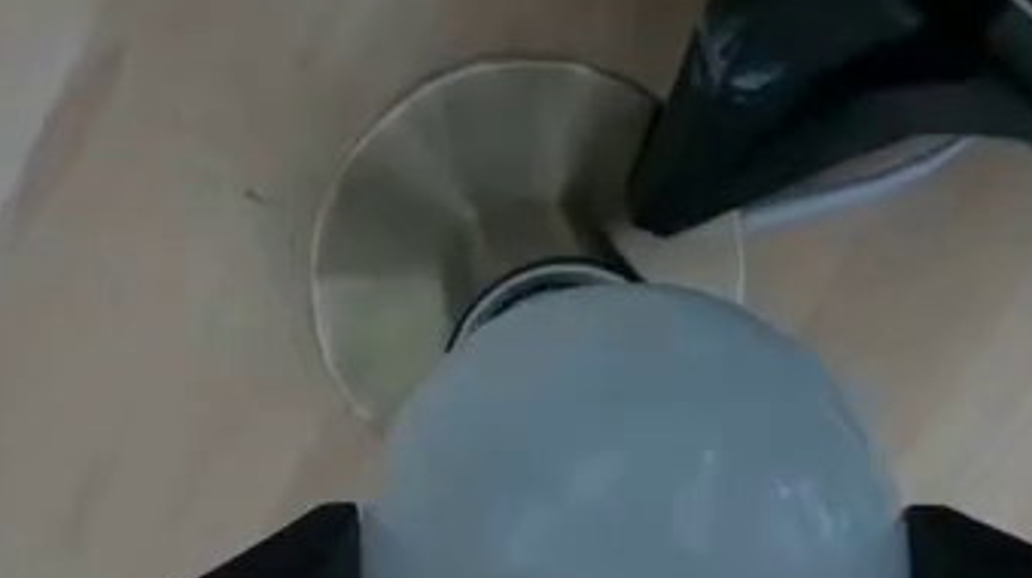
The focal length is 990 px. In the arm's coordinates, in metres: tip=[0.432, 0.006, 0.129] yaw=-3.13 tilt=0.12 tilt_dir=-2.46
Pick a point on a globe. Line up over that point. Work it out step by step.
Globe: at (634, 564)
Where the gripper would land: (629, 537)
Error right in the image ≈ -0.002 m
Error up in the image ≈ 0.003 m
Image right, in the arm's axes = (cos(yaw), sin(yaw)) = (cos(-3.13), sin(-3.13)) = (-1.000, -0.012)
Image up, in the arm's axes = (-sin(yaw), cos(yaw)) = (0.012, -1.000)
Move = error right × image right + error up × image up = -0.002 × (-1.000, -0.012) + 0.003 × (0.012, -1.000) = (0.002, -0.003) m
Target = tip + move = (0.432, 0.006) + (0.002, -0.003) = (0.434, 0.003) m
Distance to move = √(0.002² + (-0.003)²) = 0.004 m
Lined up before moving (within 0.02 m)? 0.004 < 0.02, so yes
